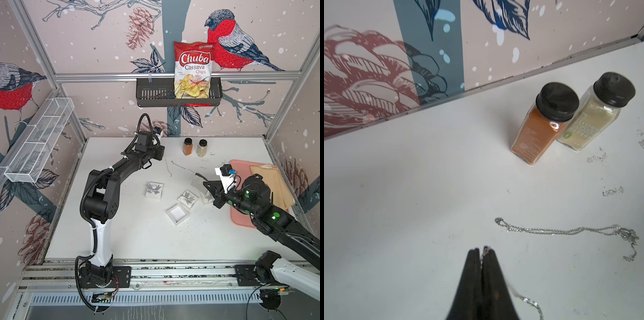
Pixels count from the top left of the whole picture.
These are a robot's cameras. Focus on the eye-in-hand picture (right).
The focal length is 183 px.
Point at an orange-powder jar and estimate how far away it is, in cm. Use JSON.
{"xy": [536, 133], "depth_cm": 21.7}
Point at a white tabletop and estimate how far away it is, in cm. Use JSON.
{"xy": [362, 220], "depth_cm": 21.4}
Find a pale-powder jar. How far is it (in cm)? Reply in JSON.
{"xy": [587, 124], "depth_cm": 24.7}
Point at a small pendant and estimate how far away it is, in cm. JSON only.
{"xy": [568, 232], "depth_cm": 23.5}
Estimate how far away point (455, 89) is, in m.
0.341
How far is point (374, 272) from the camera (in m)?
0.193
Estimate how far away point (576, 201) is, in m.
0.256
